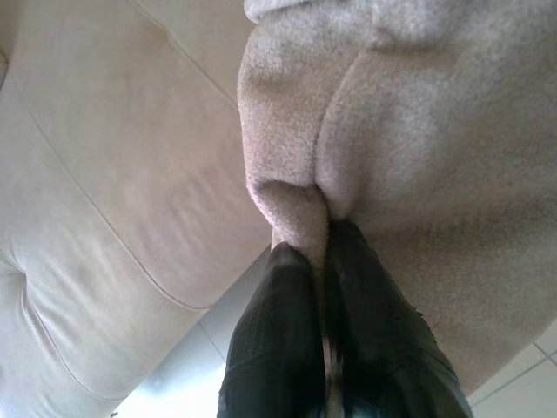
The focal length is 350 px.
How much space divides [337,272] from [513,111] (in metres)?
0.048

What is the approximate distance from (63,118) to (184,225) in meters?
0.286

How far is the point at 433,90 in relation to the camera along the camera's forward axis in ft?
0.204

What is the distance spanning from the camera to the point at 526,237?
0.292ft

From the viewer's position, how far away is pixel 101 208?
52.3cm

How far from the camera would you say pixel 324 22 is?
0.233 feet

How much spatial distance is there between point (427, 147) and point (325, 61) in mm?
29

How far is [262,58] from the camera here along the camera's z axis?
0.086 meters

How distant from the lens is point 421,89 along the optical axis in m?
0.062

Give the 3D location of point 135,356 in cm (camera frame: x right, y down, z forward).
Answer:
(-24.2, 24.2, 59.0)

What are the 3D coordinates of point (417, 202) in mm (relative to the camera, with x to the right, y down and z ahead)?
(35, -3, 89)

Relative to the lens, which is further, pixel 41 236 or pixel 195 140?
pixel 41 236

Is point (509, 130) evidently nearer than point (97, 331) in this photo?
Yes

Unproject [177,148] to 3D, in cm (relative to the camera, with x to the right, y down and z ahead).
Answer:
(-13.0, -8.4, 44.7)

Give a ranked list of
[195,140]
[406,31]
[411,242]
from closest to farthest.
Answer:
[406,31] → [411,242] → [195,140]

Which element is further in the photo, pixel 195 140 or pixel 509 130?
pixel 195 140

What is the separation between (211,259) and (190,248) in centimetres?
3.2

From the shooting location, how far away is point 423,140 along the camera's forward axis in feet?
0.231

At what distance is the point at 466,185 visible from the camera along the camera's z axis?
0.084m

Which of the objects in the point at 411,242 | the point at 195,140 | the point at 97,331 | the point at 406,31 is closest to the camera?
the point at 406,31

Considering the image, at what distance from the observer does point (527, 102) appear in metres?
0.068

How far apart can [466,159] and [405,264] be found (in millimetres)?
34

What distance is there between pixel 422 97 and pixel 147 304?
0.535 meters
